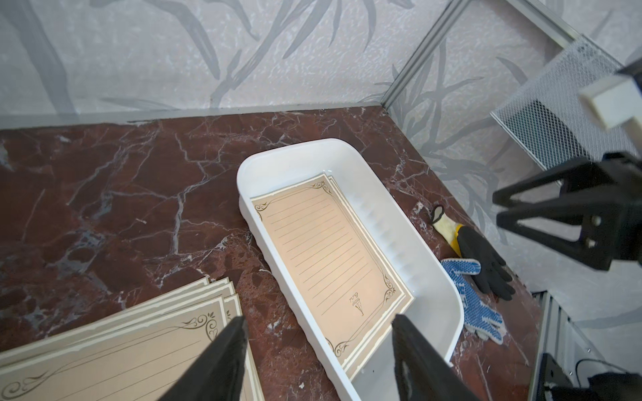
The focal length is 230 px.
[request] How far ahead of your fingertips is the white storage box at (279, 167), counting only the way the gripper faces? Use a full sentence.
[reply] Counting only the direction the gripper points, the white storage box at (279, 167) is ahead of the jaw tips by 0.282 m.
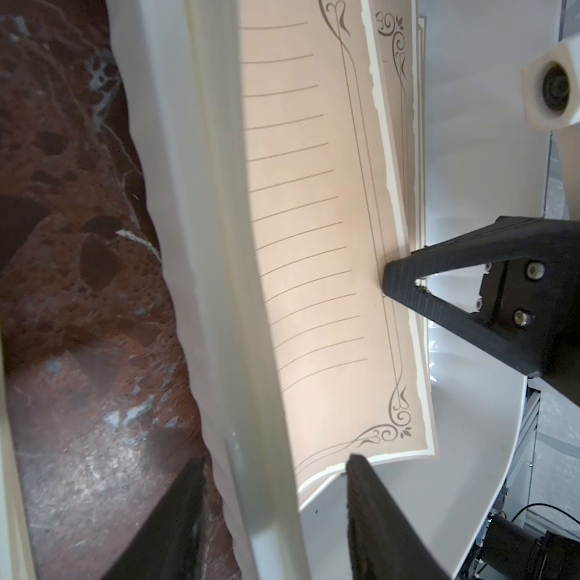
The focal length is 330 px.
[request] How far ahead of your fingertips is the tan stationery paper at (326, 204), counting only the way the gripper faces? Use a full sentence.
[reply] Counting only the direction the gripper points, the tan stationery paper at (326, 204) is ahead of the jaw tips by 0.117 m.
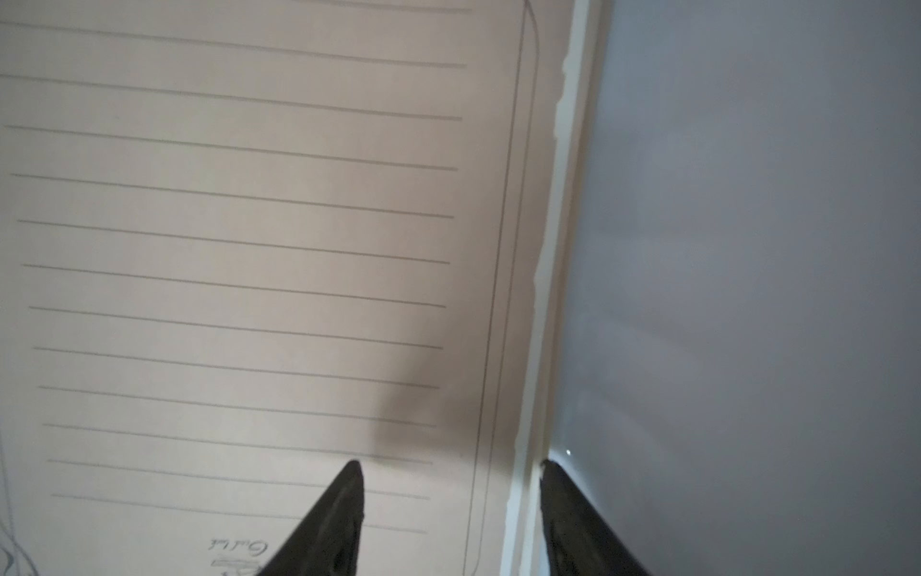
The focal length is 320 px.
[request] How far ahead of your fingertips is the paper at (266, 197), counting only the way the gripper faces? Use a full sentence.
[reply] Counting only the direction the gripper points, the paper at (266, 197) is ahead of the jaw tips by 0.027 m.
